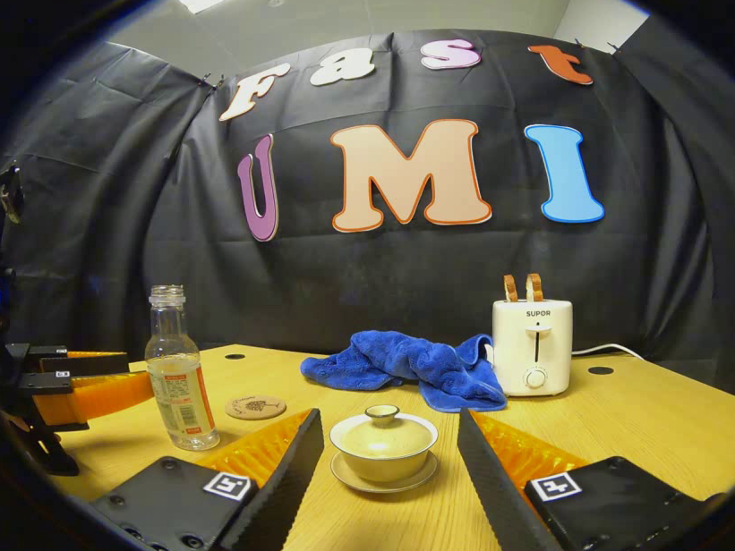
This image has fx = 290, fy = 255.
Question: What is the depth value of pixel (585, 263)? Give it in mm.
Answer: 538 mm.

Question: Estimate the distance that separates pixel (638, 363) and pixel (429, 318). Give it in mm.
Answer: 541 mm.

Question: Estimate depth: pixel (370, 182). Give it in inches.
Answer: 29 in.

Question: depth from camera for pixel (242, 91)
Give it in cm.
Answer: 100 cm.

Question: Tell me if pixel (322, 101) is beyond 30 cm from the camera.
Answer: Yes.

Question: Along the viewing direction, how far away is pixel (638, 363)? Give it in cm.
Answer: 41 cm.

